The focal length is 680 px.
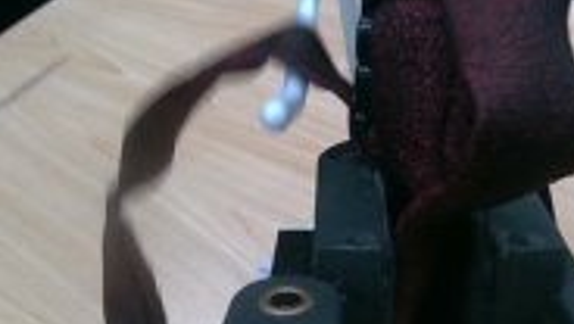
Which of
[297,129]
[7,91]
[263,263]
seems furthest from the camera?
[7,91]

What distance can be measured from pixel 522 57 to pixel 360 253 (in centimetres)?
2.8

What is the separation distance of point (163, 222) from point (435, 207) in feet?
0.98

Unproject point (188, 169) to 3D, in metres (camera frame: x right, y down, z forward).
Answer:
(-0.054, 0.004, 0.389)

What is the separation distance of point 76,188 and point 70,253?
0.156 feet

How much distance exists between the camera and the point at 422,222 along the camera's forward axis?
3.29 inches

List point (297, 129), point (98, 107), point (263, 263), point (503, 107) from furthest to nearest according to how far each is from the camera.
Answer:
point (98, 107), point (297, 129), point (263, 263), point (503, 107)

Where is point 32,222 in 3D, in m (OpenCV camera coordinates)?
(-0.138, 0.033, 0.389)

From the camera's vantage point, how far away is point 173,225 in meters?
0.36

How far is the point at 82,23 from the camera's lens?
0.53 metres

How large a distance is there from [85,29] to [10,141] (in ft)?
0.38

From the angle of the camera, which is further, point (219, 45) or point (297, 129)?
point (219, 45)

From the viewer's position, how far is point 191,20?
0.49m

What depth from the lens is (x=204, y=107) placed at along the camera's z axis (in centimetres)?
42.3

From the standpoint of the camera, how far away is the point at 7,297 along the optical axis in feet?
1.17

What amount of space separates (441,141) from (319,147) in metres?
0.29

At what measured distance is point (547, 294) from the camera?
0.07m

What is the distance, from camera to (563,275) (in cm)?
7.4

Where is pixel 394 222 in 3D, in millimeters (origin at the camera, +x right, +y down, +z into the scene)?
(14, 8, 88)

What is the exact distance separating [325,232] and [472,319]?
2.1 centimetres

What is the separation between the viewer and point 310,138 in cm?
38.4

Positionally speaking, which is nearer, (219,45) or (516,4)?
(516,4)

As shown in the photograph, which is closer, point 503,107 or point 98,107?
point 503,107
